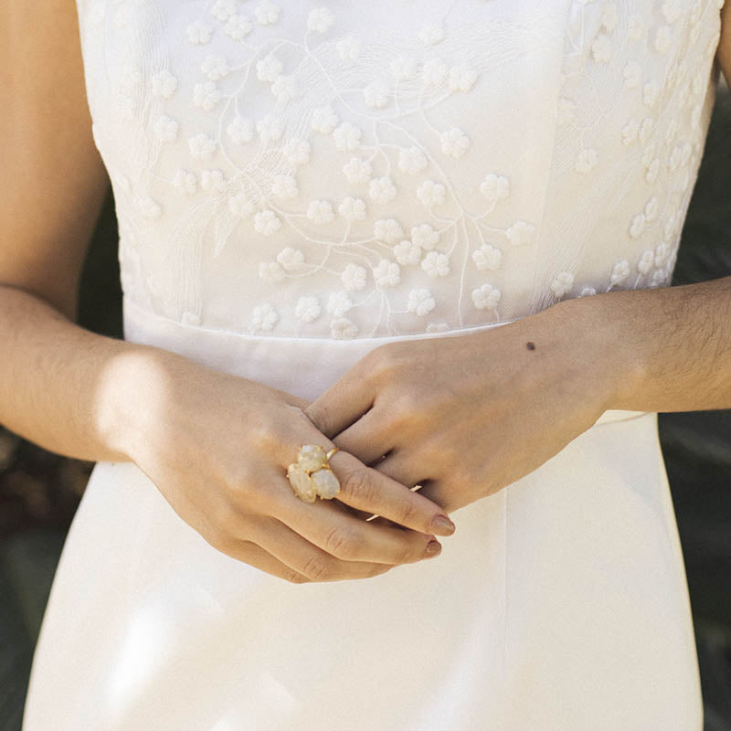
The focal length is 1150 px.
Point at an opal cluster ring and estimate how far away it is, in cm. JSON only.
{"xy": [313, 473], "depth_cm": 54.0}
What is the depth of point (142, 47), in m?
0.61
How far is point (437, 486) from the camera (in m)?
0.56
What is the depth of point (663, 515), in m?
0.67
